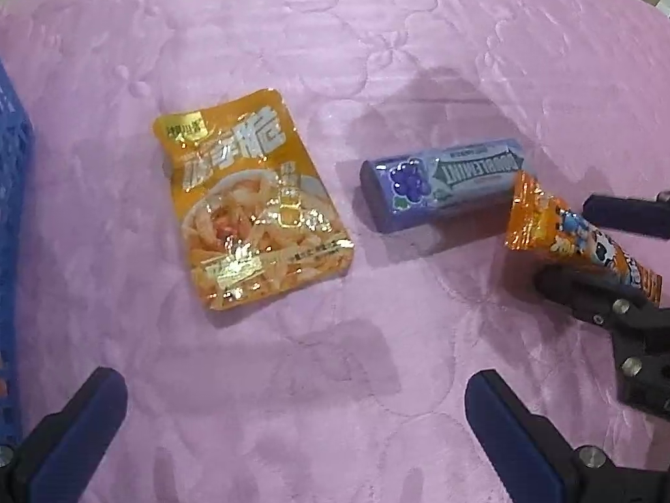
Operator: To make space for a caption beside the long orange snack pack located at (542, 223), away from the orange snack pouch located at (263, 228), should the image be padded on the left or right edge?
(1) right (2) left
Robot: (1) right
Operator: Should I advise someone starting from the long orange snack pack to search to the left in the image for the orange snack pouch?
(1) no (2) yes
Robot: (2) yes
